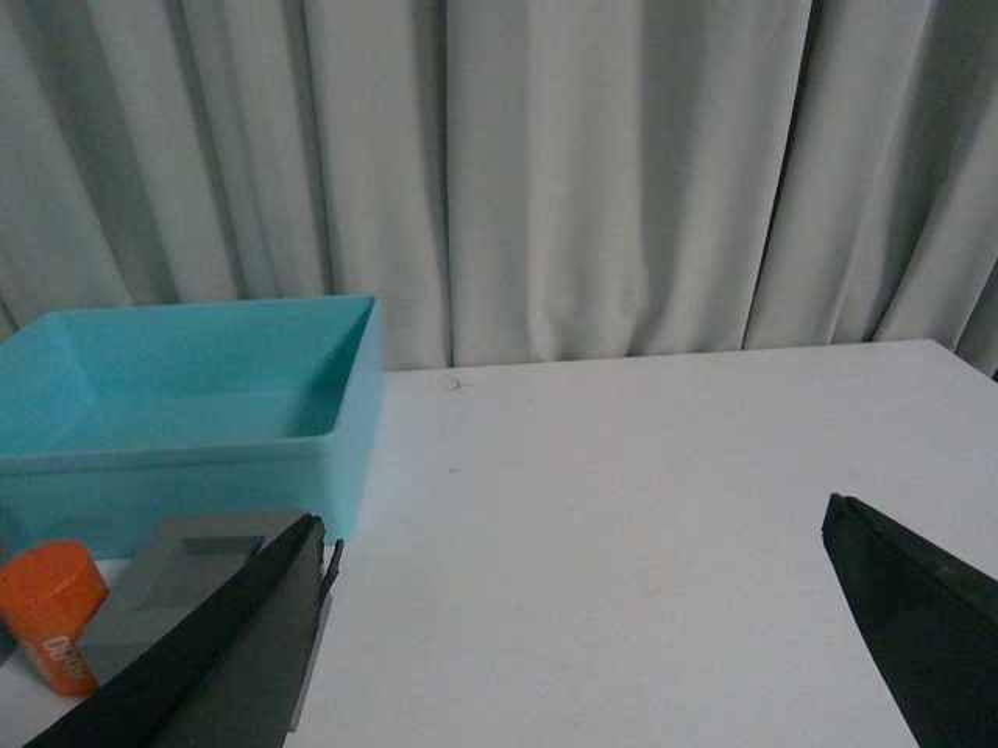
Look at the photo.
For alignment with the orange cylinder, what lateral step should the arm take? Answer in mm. 246 to the left
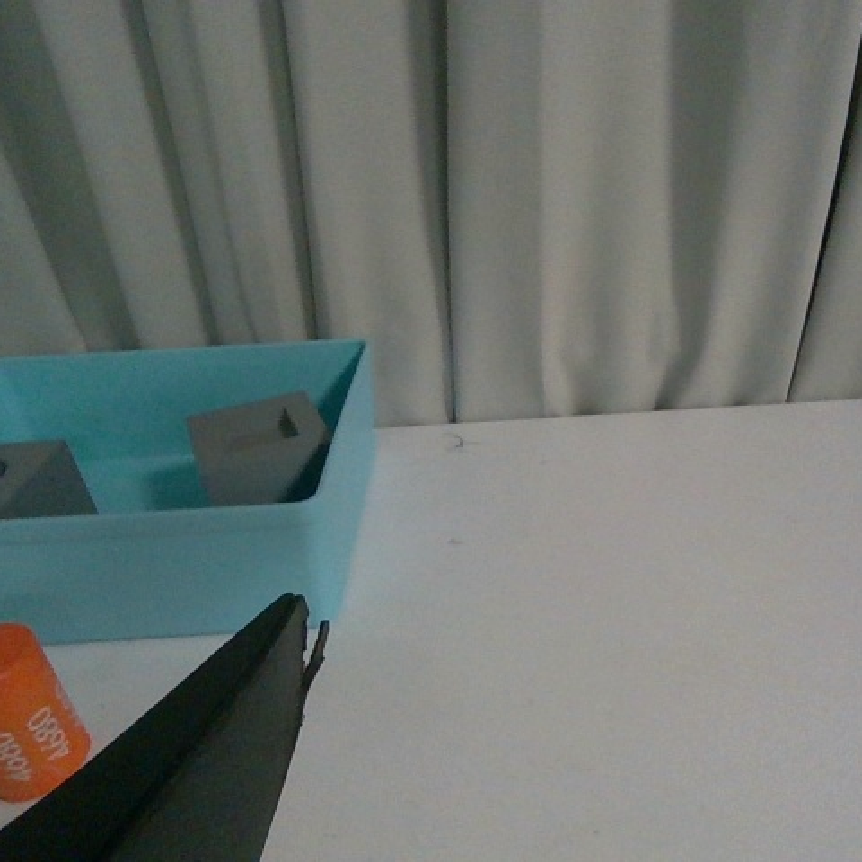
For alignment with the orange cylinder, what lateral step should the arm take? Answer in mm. 245 to the left
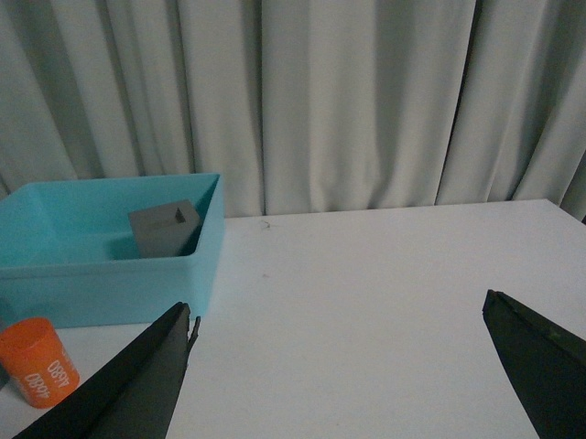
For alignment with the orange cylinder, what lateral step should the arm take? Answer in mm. 245 to the left
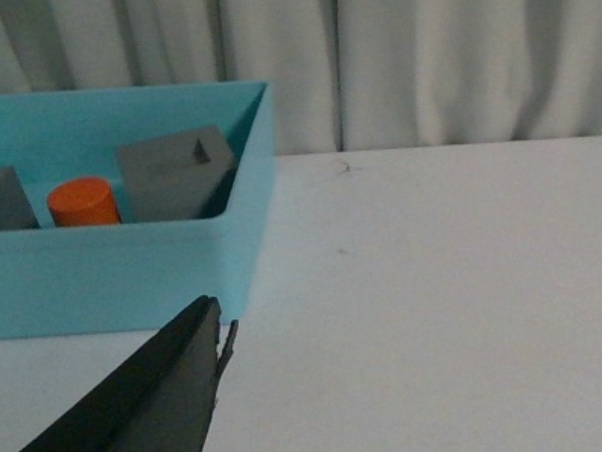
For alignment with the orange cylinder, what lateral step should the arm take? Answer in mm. 245 to the left
